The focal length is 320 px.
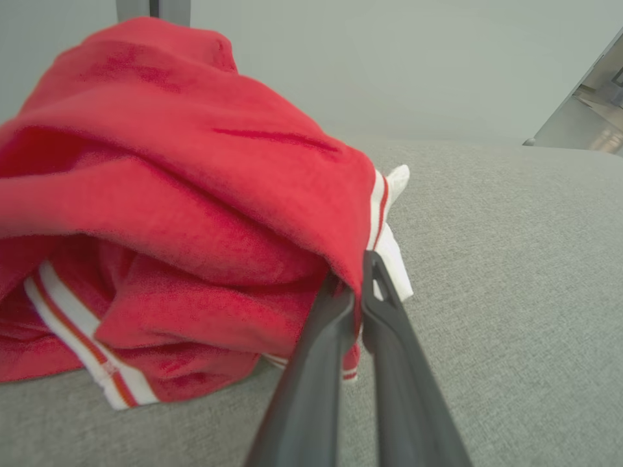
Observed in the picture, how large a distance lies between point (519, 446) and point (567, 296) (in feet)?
0.401

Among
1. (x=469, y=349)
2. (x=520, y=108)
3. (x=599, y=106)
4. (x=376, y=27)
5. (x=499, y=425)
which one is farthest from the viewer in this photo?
(x=599, y=106)

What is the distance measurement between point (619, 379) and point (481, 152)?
242 millimetres

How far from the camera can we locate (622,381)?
0.150 meters

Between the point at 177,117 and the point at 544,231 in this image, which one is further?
the point at 544,231

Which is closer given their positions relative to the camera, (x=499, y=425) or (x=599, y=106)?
(x=499, y=425)

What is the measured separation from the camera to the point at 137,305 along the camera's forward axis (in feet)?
0.334

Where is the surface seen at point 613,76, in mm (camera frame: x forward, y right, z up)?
(3028, 3163, 1672)

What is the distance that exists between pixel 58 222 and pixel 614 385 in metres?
0.254

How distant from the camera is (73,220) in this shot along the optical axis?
0.088 meters

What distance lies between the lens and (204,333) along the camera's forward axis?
0.100 meters

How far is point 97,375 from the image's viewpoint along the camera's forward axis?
0.119m

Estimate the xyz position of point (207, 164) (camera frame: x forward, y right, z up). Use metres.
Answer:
(0.090, -0.028, 0.018)

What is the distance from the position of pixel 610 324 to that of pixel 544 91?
0.825 m

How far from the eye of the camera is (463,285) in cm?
17.7

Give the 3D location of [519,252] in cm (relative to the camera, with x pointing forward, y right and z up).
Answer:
(21.1, 14.8, -1.3)

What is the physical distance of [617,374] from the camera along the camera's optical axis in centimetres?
15.3

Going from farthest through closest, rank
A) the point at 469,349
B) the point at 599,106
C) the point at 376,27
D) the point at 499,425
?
1. the point at 599,106
2. the point at 376,27
3. the point at 469,349
4. the point at 499,425

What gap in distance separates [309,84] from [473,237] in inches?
17.47

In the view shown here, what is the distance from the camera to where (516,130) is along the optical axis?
84.1 centimetres

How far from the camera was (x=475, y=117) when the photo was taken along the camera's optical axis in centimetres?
75.1

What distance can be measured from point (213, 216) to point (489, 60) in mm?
762

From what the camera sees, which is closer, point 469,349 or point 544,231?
point 469,349
